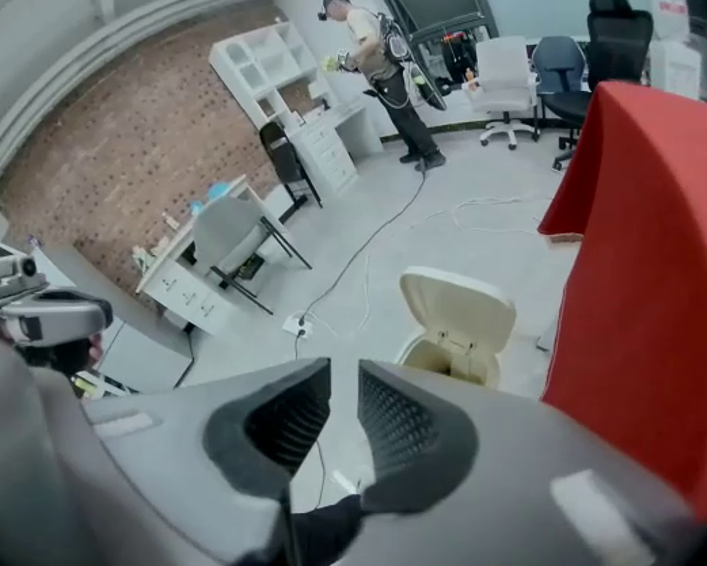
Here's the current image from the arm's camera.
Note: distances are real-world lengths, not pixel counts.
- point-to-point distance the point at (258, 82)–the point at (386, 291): 222.3cm
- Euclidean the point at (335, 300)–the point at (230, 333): 97.0cm
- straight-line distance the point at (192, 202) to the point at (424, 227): 202.8cm
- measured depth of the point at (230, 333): 146.8cm
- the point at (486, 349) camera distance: 35.5cm
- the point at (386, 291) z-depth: 106.4cm
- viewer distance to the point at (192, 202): 151.2cm
